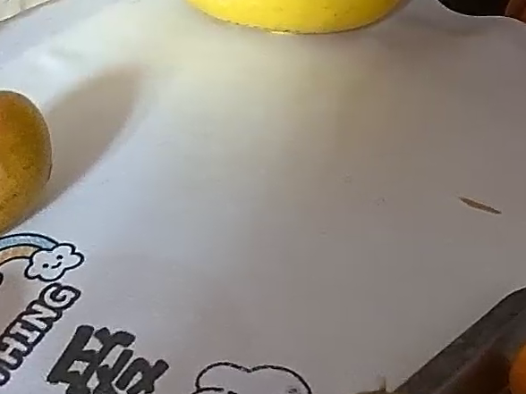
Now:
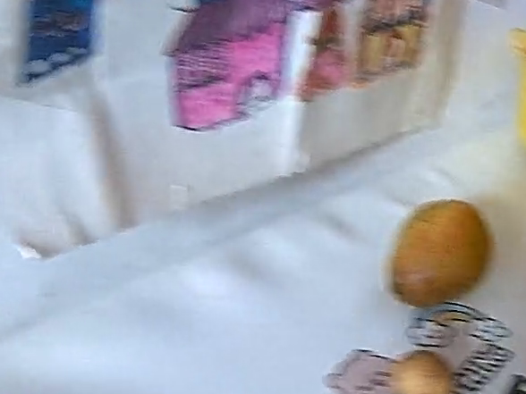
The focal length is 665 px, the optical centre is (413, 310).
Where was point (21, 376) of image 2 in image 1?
out of view
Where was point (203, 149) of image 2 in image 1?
out of view
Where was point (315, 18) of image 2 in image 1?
out of view
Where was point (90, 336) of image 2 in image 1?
out of view
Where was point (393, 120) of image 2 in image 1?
out of view
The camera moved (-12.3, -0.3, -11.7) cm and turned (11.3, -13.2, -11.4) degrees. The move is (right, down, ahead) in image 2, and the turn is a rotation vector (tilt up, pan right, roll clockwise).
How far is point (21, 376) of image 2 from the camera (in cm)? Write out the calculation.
Match in image 1: out of view, so can't triangulate
Depth by eye ~ 25.7 cm
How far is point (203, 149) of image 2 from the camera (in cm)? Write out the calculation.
Match in image 1: out of view, so can't triangulate
Depth by eye ~ 32.6 cm
